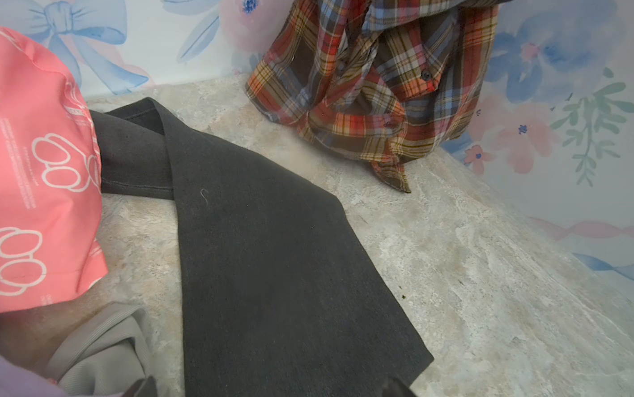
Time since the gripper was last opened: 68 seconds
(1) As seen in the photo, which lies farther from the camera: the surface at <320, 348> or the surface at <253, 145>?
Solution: surface at <253, 145>
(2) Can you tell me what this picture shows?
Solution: A dark piece of cloth lies on a pale stone-patterned surface, with a plaid garment, a pink bag and some grey fabric around it, in front of a floral backdrop.
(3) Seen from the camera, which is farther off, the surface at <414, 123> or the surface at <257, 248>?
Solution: surface at <414, 123>
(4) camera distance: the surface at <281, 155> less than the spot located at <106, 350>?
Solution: No
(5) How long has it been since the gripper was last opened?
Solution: 68 seconds
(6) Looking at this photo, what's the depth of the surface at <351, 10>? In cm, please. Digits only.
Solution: 35.4
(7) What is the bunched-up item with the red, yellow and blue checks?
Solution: It looks like a plaid shirt.
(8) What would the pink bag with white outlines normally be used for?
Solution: It would normally be used to hold or carry things.
